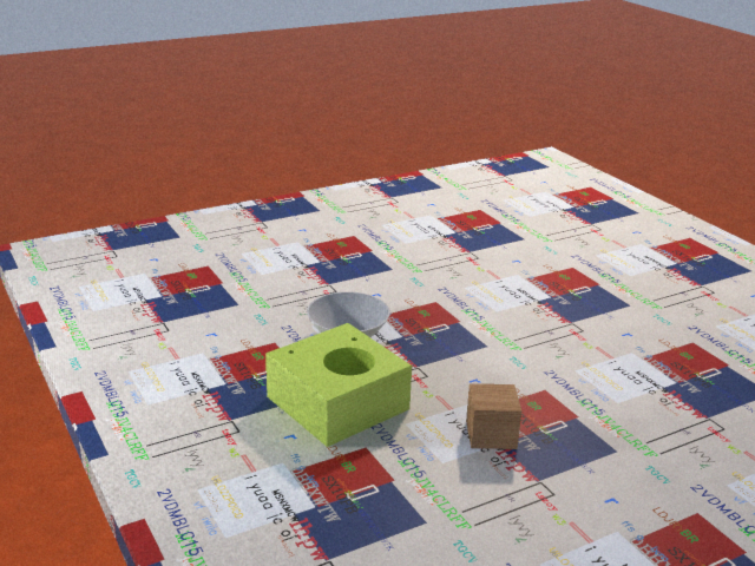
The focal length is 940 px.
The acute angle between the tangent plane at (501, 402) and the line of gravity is 90°.
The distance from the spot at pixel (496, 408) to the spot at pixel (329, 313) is 25 centimeters.
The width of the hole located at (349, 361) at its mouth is 5 centimeters.
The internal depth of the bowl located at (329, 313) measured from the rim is 3 centimeters.
